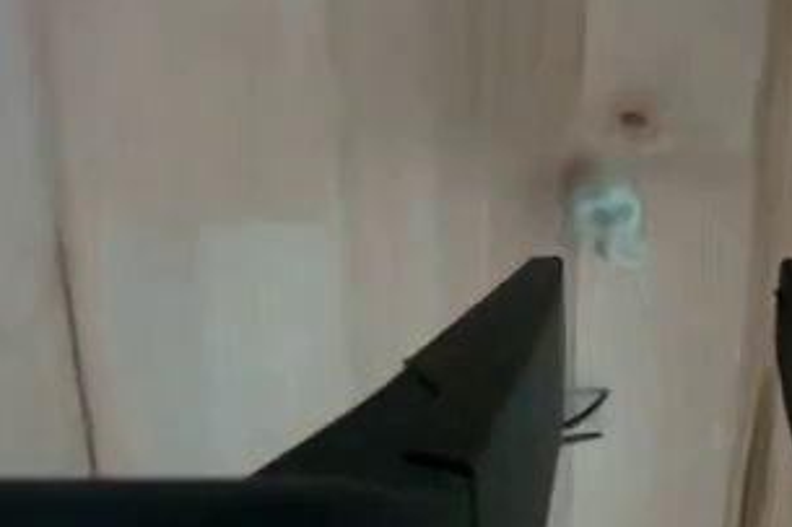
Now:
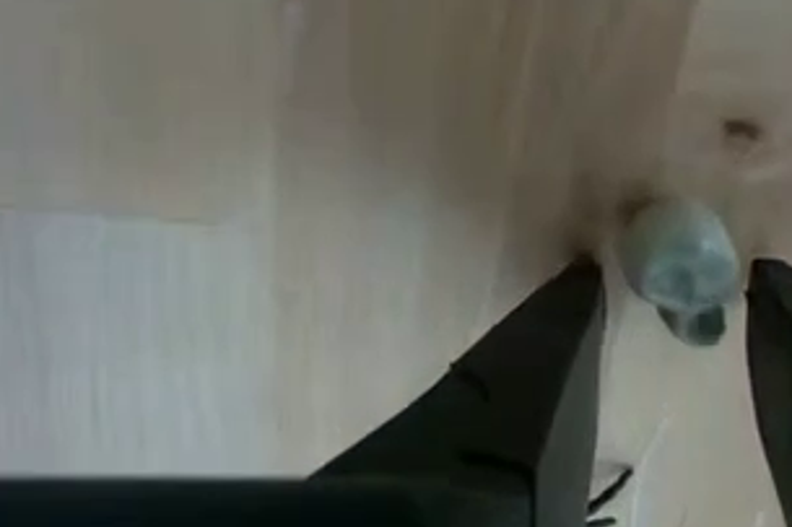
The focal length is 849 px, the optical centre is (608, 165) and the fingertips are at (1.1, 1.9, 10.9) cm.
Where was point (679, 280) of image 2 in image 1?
[598, 215]
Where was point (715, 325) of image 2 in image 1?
[640, 258]
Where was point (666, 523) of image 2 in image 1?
[644, 435]
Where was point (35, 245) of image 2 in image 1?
[196, 249]
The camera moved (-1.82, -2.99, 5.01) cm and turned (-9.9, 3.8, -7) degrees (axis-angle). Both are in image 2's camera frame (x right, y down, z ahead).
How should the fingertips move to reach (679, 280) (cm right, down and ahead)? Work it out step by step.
Match in image 1: (598, 215)
Lens distortion: small
Corrected for the turn = (598, 215) rotated by (9.9, -3.8, 7) degrees = (544, 63)
Parallax in y = 63 − 280 = -217 px
Pixels from centre = 63 − 165 = -102 px
Depth = (focal length × move down − pixels from centre × move ahead) ÷ parallax = (849 × (-2.99) − (-102) × 5.01) ÷ (-217) = (-2538.51 − (-511.02)) ÷ (-217) = -2027.49 ÷ (-217) = 9.3 cm
Right of the camera = (x − centre x) × depth ÷ focal length = (679 − 608) × 9.3 ÷ 849 = 0.8 cm
Down from the camera = (y − centre y) × depth ÷ focal length = (280 − 165) × 9.3 ÷ 849 = 1.3 cm
Offset = (right, down, depth) − fingertips = (0.8, 1.3, 9.3) − (1.1, 1.9, 10.9) = (-0.3, -0.6, -1.6) cm
Is that point where the fingertips would close? maybe
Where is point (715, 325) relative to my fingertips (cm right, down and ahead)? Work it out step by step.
Match in image 1: (640, 258)
Lens distortion: small
Corrected for the turn = (640, 258) rotated by (9.9, -3.8, 7) degrees = (581, 111)
Parallax in y = 111 − 325 = -214 px
Pixels from centre = 111 − 165 = -54 px
Depth = (focal length × move down − pixels from centre × move ahead) ÷ parallax = (849 × (-2.99) − (-54) × 5.01) ÷ (-214) = (-2538.51 − (-270.54)) ÷ (-214) = -2267.97 ÷ (-214) = 10.6 cm
Right of the camera = (x − centre x) × depth ÷ focal length = (715 − 608) × 10.6 ÷ 849 = 1.3 cm
Down from the camera = (y − centre y) × depth ÷ focal length = (325 − 165) × 10.6 ÷ 849 = 2.0 cm
Offset = (right, down, depth) − fingertips = (1.3, 2.0, 10.6) − (1.1, 1.9, 10.9) = (0.2, 0.1, -0.3) cm
Is that point where the fingertips would close? yes
